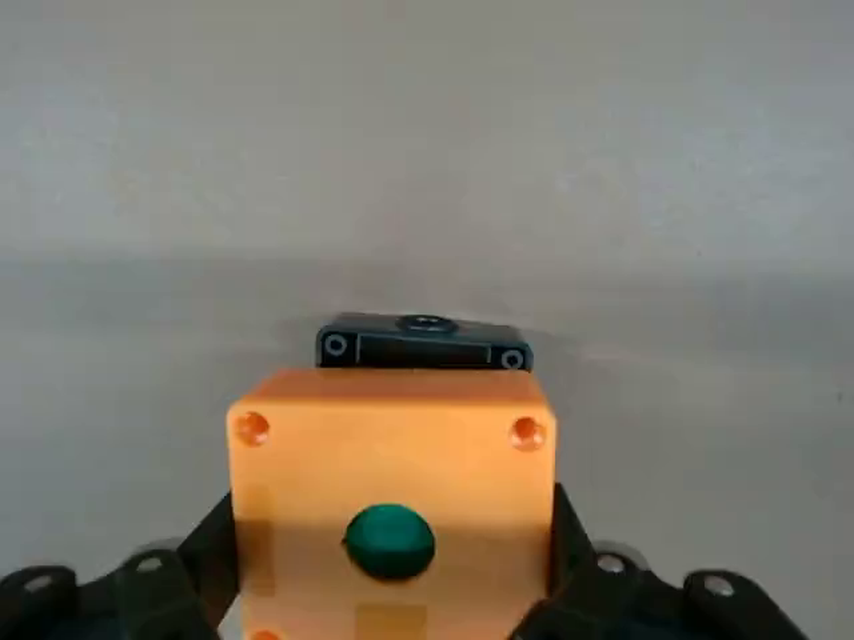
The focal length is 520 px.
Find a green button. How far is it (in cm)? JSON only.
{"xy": [390, 542], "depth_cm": 12.6}
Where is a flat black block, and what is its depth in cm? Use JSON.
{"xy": [426, 343], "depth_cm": 16.5}
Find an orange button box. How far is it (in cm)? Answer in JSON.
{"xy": [387, 452], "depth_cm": 12.2}
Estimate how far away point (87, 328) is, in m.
0.199
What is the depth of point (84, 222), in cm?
19.2
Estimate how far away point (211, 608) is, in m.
0.110
